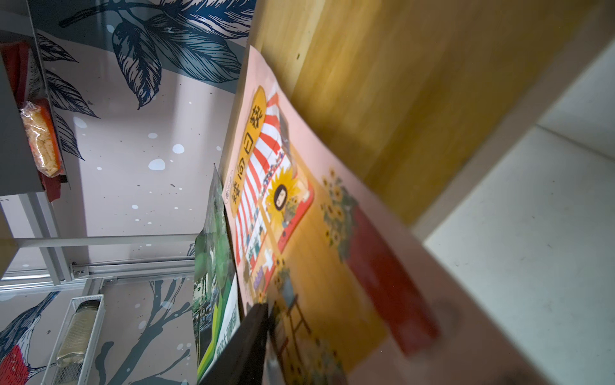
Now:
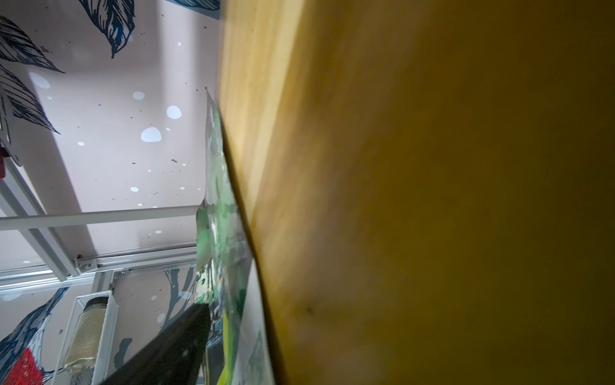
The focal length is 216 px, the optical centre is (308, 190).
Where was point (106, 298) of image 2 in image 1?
[97, 301]
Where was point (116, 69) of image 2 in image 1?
[139, 117]
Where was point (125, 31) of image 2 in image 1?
[151, 93]
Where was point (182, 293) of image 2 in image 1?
[163, 302]
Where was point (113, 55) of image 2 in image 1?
[139, 108]
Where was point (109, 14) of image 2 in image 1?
[142, 82]
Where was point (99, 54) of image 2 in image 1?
[128, 106]
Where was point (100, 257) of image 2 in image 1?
[92, 265]
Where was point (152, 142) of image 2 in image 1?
[157, 170]
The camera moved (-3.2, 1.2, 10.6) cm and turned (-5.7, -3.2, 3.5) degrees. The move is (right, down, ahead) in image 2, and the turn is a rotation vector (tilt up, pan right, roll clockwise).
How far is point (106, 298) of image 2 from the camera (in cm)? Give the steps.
In image 1: (97, 301)
Lens distortion: small, but non-square pixels can throw off triangulation
Estimated depth ≈ 43.1 cm
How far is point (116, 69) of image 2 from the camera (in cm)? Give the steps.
In image 1: (139, 117)
Lens distortion: small, but non-square pixels can throw off triangulation
Estimated depth ≈ 31.5 cm
